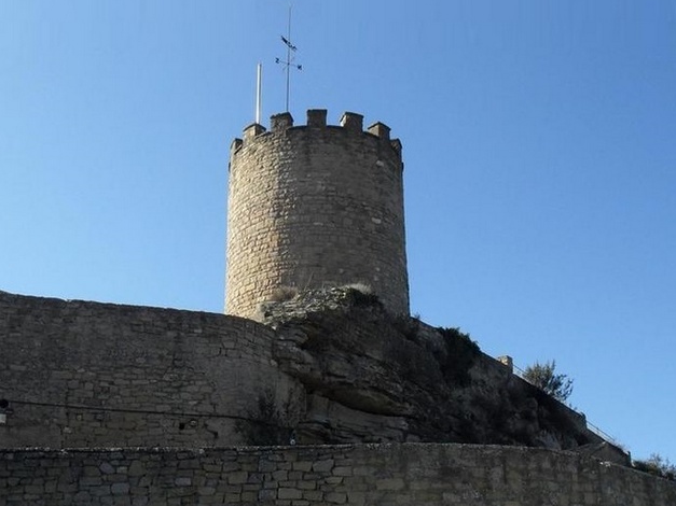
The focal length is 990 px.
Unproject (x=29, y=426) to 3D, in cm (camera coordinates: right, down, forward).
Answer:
(-484, 273, 1545)

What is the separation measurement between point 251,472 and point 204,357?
5.69 meters

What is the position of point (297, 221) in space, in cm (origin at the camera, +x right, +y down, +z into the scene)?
(-90, -70, 2187)

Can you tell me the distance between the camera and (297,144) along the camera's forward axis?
22.6 meters

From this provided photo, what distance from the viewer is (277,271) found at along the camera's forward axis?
21633 millimetres

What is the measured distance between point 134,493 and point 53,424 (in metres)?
4.78

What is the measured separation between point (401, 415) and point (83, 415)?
20.7 feet

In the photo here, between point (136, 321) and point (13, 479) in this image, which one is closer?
point (13, 479)

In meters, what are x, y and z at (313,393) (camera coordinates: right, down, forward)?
(-0.47, 2.64, 18.56)

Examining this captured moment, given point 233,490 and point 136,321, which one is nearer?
point 233,490

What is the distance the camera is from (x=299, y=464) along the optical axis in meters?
11.3

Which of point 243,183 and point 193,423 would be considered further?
point 243,183

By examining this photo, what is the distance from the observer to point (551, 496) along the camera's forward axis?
451 inches

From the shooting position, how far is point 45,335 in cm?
1604

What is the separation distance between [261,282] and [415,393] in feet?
14.2

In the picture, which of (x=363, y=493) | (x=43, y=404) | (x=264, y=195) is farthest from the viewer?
(x=264, y=195)

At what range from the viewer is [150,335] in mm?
16606

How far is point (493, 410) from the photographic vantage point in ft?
72.3

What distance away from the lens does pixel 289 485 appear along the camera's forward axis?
11.2 metres

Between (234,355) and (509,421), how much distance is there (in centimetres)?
781

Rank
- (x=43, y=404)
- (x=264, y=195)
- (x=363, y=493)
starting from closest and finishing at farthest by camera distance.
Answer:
(x=363, y=493) → (x=43, y=404) → (x=264, y=195)

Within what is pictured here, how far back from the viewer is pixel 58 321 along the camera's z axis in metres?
16.2

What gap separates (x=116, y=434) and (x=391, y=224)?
9208mm
